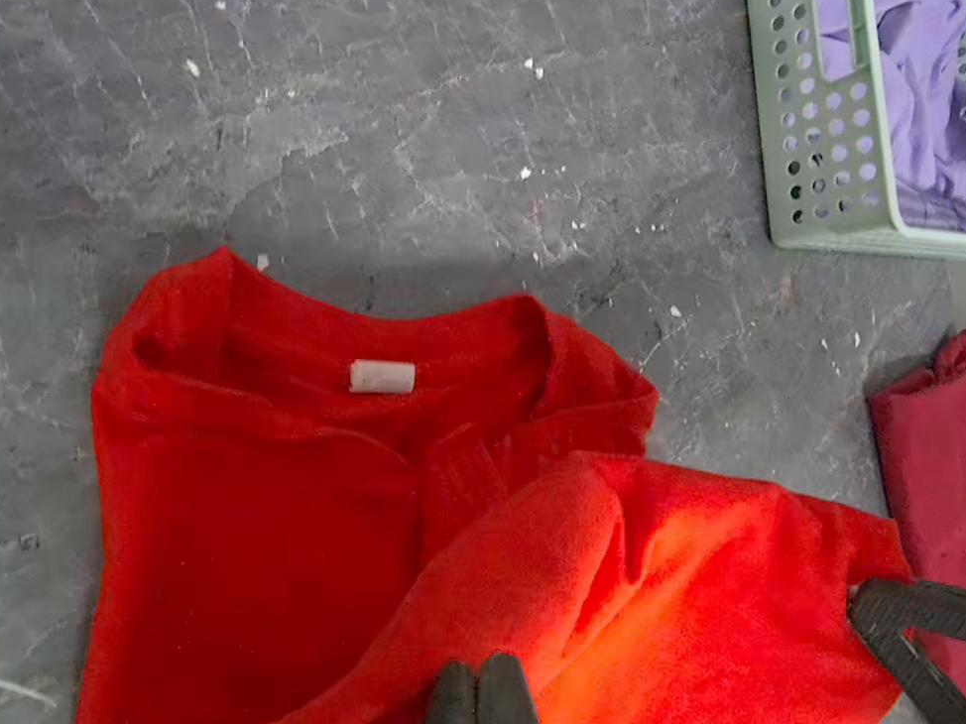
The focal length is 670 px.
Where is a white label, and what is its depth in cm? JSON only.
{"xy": [372, 373], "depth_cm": 25.5}
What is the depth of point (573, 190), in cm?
34.2
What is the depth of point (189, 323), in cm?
21.9
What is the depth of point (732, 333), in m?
0.41
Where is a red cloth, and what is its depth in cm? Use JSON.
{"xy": [338, 539], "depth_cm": 23.8}
